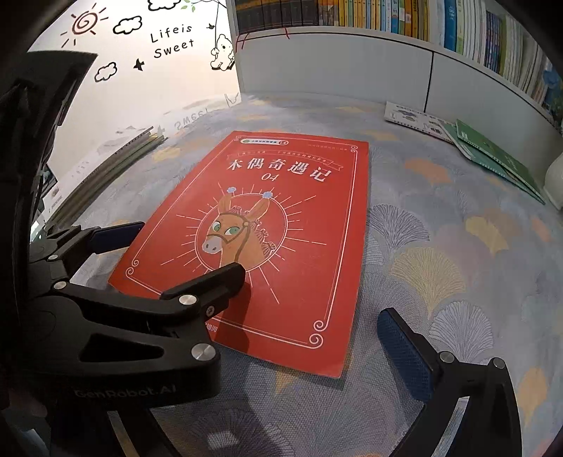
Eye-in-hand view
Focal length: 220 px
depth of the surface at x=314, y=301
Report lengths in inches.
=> 4.2
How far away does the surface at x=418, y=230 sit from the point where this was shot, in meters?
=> 0.134
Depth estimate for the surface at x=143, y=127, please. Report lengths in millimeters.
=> 426
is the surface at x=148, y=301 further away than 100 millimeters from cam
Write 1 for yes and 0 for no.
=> 0
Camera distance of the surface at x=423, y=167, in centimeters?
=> 18.4
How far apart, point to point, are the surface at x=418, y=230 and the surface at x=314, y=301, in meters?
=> 0.095
